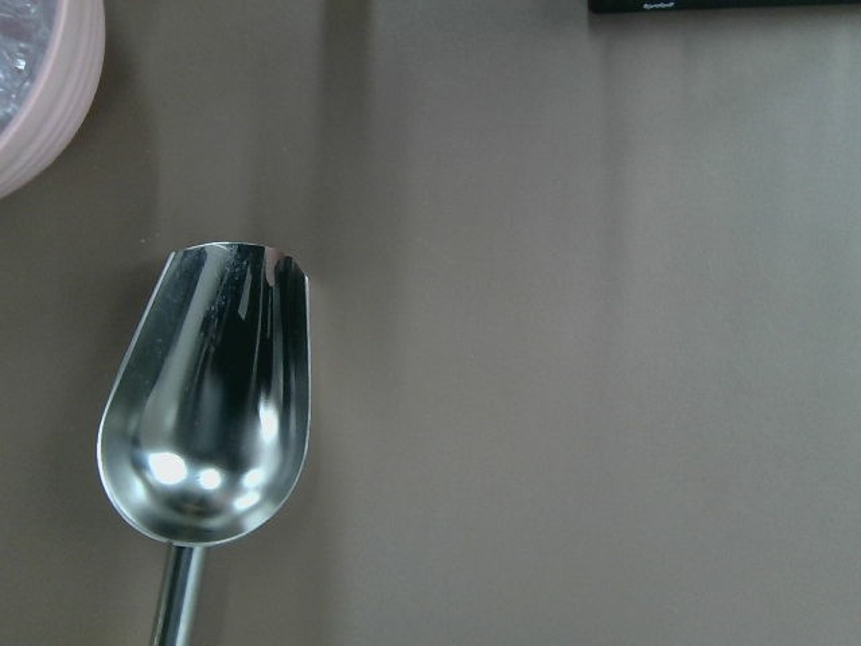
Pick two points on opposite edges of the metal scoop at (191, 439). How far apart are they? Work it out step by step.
Real size ≈ 9.7 cm
Opposite edges: (105, 408), (296, 477)
Apparent size = √((296 - 105)² + (477 - 408)²) = 203 px
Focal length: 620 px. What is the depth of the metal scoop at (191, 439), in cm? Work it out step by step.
Distance from the camera = focal length · real size / apparent size = 620 · 9.7 / 203 = 29.6 cm
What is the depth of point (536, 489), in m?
0.339
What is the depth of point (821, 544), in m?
0.343
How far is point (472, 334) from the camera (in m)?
0.336
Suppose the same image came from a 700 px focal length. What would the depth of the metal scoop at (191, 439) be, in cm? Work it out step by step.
Distance from the camera = focal length · real size / apparent size = 700 · 9.7 / 203 = 33.4 cm
